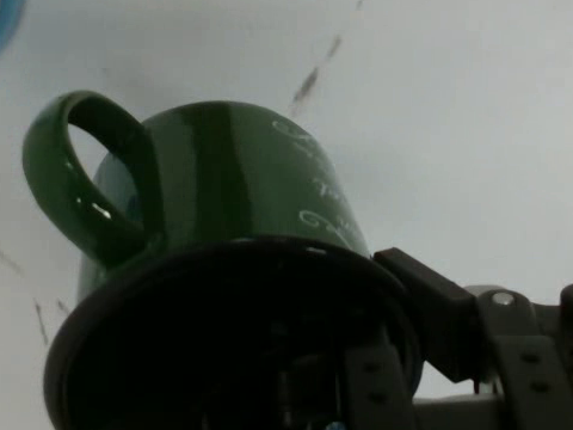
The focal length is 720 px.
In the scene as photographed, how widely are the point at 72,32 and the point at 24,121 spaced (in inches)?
2.39

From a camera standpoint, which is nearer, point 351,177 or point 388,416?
point 388,416

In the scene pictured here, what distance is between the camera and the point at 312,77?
389mm

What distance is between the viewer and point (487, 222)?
1.282 ft

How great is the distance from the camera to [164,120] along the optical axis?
0.196 metres

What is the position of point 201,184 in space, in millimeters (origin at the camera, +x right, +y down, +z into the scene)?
(-19, -7, 161)

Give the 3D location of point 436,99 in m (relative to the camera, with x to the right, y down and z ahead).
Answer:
(0.078, -0.061, 0.381)

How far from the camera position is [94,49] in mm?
406

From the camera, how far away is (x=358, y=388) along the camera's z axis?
113mm

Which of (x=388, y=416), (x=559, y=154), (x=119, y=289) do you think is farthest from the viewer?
(x=559, y=154)

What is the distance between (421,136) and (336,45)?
0.067 m

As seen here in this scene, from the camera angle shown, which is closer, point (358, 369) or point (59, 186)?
point (358, 369)

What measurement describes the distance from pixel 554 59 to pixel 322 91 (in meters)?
0.117

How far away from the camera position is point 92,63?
40.8 cm

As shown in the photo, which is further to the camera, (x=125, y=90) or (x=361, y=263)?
(x=125, y=90)

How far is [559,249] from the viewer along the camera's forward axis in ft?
1.274

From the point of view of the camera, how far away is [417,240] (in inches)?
15.69

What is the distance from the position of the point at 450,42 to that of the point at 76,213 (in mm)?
278

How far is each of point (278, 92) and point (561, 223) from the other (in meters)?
0.164

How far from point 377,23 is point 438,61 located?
37mm

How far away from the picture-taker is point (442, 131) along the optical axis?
384 millimetres

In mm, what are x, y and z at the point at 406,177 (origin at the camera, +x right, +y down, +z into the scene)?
(65, -20, 392)

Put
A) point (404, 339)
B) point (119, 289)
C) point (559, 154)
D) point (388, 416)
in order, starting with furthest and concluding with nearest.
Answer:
1. point (559, 154)
2. point (404, 339)
3. point (119, 289)
4. point (388, 416)
